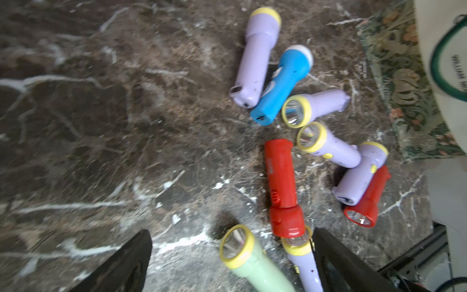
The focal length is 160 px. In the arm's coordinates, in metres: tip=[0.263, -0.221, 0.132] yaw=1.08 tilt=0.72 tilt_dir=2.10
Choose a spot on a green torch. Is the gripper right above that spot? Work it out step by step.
Green torch: at (242, 253)
Spot straight below the gripper: (191, 201)
Error right in the image ≈ 0.046 m
Error up in the image ≈ -0.047 m
Image right, in the arm's axes = (cos(yaw), sin(yaw)) = (cos(1.08), sin(1.08)) = (0.471, 0.882)
Image up, in the arm's axes = (-sin(yaw), cos(yaw)) = (-0.882, 0.471)
Move = error right * image right + error up * image up = 0.046 * (0.471, 0.882) + (-0.047) * (-0.882, 0.471) = (0.063, 0.018) m
Target = tip + move = (0.263, -0.221) + (0.063, 0.018) = (0.326, -0.203) m
Distance to move = sqrt(0.063^2 + 0.018^2) = 0.066 m
Lined up (within 0.02 m)? 0.066 >= 0.02, so no
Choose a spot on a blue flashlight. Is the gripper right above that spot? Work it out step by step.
Blue flashlight: at (295, 62)
Spot straight below the gripper: (191, 201)
Error right in the image ≈ 0.130 m
Error up in the image ≈ 0.176 m
Image right, in the arm's axes = (cos(yaw), sin(yaw)) = (cos(1.08), sin(1.08)) = (0.471, 0.882)
Image up, in the arm's axes = (-sin(yaw), cos(yaw)) = (-0.882, 0.471)
Move = error right * image right + error up * image up = 0.130 * (0.471, 0.882) + 0.176 * (-0.882, 0.471) = (-0.094, 0.198) m
Target = tip + move = (0.263, -0.221) + (-0.094, 0.198) = (0.169, -0.023) m
Distance to move = sqrt((-0.094)^2 + 0.198^2) = 0.219 m
Lined up (within 0.02 m)? 0.219 >= 0.02, so no
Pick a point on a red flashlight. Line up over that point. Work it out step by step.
Red flashlight: at (286, 214)
Spot straight below the gripper: (191, 201)
Error right in the image ≈ 0.114 m
Error up in the image ≈ -0.017 m
Image right, in the arm's axes = (cos(yaw), sin(yaw)) = (cos(1.08), sin(1.08)) = (0.471, 0.882)
Image up, in the arm's axes = (-sin(yaw), cos(yaw)) = (-0.882, 0.471)
Move = error right * image right + error up * image up = 0.114 * (0.471, 0.882) + (-0.017) * (-0.882, 0.471) = (0.069, 0.093) m
Target = tip + move = (0.263, -0.221) + (0.069, 0.093) = (0.332, -0.128) m
Distance to move = sqrt(0.069^2 + 0.093^2) = 0.116 m
Lined up before the move (within 0.02 m)? 0.116 >= 0.02, so no
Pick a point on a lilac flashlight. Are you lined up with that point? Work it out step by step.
Lilac flashlight: at (263, 27)
Spot straight below the gripper: (191, 201)
Error right in the image ≈ 0.078 m
Error up in the image ≈ 0.208 m
Image right, in the arm's axes = (cos(yaw), sin(yaw)) = (cos(1.08), sin(1.08)) = (0.471, 0.882)
Image up, in the arm's axes = (-sin(yaw), cos(yaw)) = (-0.882, 0.471)
Move = error right * image right + error up * image up = 0.078 * (0.471, 0.882) + 0.208 * (-0.882, 0.471) = (-0.147, 0.167) m
Target = tip + move = (0.263, -0.221) + (-0.147, 0.167) = (0.116, -0.054) m
Distance to move = sqrt((-0.147)^2 + 0.167^2) = 0.222 m
Lined up (within 0.02 m)? 0.222 >= 0.02, so no
